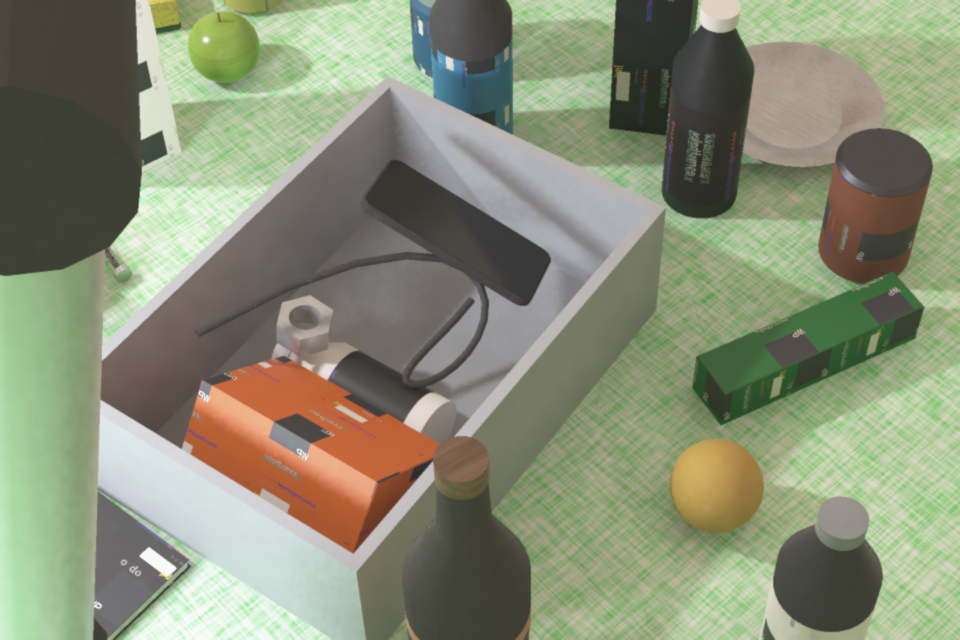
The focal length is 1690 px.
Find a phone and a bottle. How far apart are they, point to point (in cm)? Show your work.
Phone: pixel (456, 232), depth ≈ 127.8 cm
Bottle: pixel (825, 578), depth ≈ 101.5 cm
Gap across the image ≈ 31.5 cm
Depth gap = 127.8 − 101.5 = 26.3 cm
Distance = √(gap across the image² + depth gap²) = √(31.5² + 26.3²) = 41.0 cm
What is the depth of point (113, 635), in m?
1.17
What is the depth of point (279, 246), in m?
1.32
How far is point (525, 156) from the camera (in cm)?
130.8
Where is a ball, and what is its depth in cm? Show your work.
Pixel: (716, 485)
Edge pixels: (683, 452), (749, 518)
Apparent size = √((749 − 683)² + (518 − 452)²) = 93 px
True size ≈ 6.5 cm
Depth = focal length × true size ÷ apparent size = 1690 × 6.5 ÷ 93 = 118.1 cm
